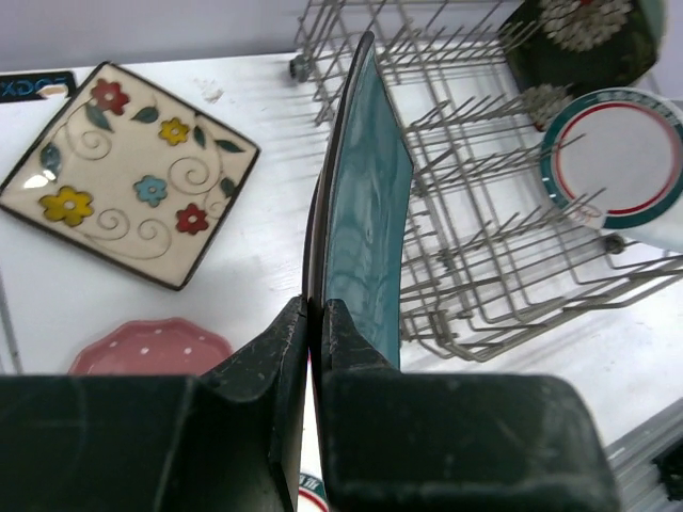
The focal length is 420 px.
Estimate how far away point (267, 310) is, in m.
0.504
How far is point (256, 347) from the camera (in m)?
0.095
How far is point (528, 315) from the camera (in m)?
0.635
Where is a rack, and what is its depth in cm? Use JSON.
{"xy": [506, 261], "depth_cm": 64.0}
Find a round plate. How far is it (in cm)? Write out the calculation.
Pixel: (613, 146)
Endpoints: (611, 89), (611, 228)
Size in the image = 228 - 89 = 139 px
Real size ≈ 19.8 cm
Depth = focal length · real size / size in the image = 420 · 19.8 / 139 = 59.8 cm
